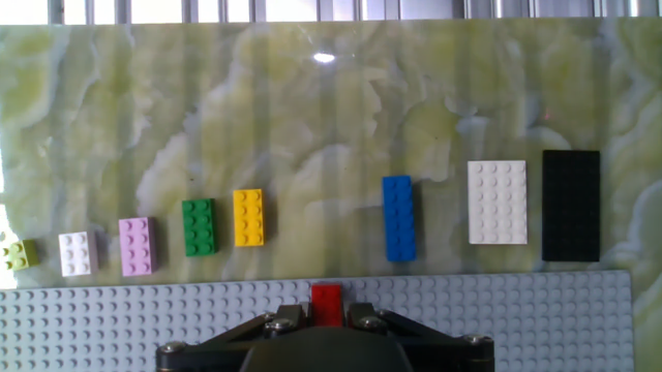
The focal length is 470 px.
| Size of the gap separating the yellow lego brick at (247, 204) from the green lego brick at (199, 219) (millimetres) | 10 |
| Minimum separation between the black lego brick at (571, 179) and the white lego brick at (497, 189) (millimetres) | 10 |
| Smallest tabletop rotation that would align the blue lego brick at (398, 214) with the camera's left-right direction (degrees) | 86 |
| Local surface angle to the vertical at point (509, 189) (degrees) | 88 |
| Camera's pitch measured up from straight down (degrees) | 1 |
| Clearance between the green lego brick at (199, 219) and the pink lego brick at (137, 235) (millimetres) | 16 |
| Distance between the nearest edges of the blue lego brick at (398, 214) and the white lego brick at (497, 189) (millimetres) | 32 |
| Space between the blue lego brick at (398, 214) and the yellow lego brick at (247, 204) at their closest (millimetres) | 68 |
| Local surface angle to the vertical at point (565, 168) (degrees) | 89 |
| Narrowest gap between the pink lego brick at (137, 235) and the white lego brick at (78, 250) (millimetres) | 18 |
